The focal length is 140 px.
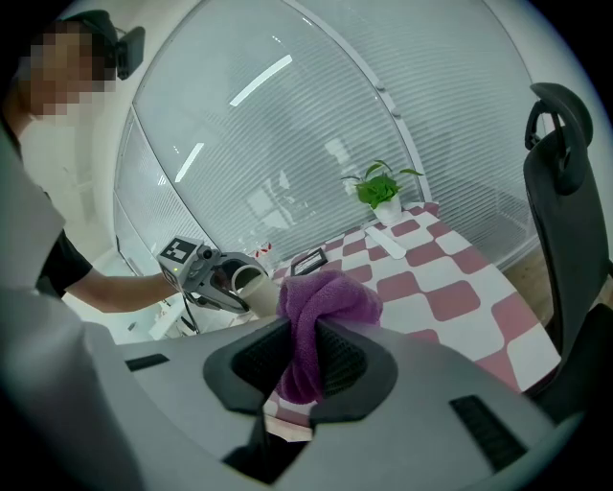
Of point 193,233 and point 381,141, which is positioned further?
point 193,233

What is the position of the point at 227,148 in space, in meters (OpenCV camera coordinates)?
(-0.351, -0.429, 0.547)

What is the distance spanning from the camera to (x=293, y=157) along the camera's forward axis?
0.53 meters

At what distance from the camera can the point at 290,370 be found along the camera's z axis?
9.2cm

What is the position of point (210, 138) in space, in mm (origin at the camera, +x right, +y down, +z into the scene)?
(-448, -493, 529)

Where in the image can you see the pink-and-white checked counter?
(450,279)

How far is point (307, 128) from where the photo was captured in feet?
1.53

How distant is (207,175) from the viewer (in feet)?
2.07

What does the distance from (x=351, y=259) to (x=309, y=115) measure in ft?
1.77

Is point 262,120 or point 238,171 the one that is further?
point 238,171

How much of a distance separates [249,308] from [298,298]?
0.483 feet

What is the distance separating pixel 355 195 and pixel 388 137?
25.5 cm

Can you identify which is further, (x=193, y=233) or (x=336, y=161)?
(x=193, y=233)

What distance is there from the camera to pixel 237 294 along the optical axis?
20.9 cm

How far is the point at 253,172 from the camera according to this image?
1.938 feet

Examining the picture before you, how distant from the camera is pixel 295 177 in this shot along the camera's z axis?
57.4 cm

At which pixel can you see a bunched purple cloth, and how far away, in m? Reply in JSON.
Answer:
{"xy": [326, 298], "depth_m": 0.100}

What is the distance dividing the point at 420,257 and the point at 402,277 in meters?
0.07

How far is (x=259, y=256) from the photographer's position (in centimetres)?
67.2
